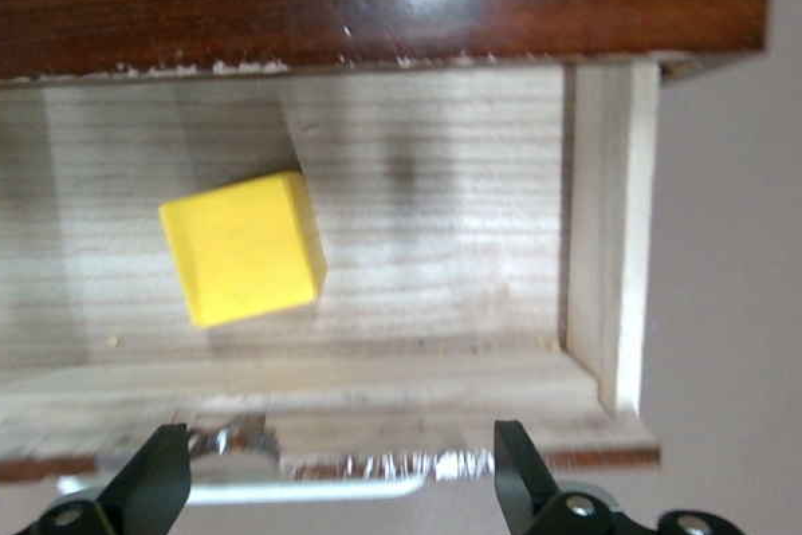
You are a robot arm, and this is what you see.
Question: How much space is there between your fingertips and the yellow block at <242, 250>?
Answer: 3.0 inches in a straight line.

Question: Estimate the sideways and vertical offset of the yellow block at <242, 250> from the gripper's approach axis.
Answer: Go 1.5 inches to the left and 2.1 inches up.

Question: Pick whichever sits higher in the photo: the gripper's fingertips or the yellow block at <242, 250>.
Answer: In the photo, the yellow block at <242, 250> appears higher than the gripper's fingertips.

